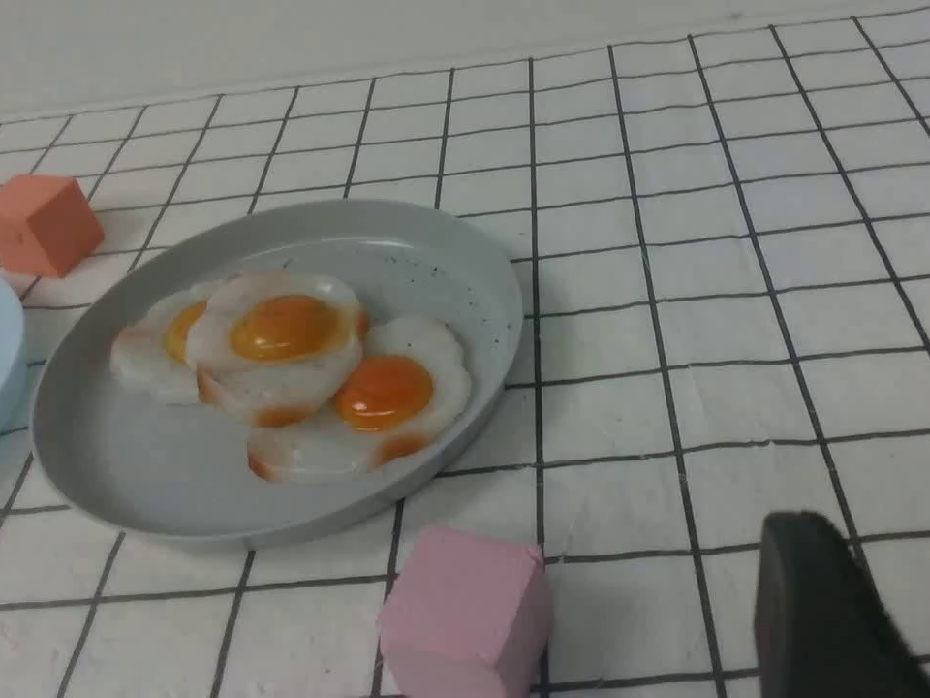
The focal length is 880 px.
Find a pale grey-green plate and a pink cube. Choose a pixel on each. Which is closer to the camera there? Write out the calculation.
Pale grey-green plate: at (140, 459), depth ~ 32.3 cm
Pink cube: at (468, 607), depth ~ 22.7 cm
Comparison: 22.7 < 32.3
Closer to the camera: pink cube
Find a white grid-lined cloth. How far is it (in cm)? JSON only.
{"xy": [808, 209], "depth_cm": 39.0}
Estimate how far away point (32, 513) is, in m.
0.314
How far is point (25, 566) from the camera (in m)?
0.297
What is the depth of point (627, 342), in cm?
34.1
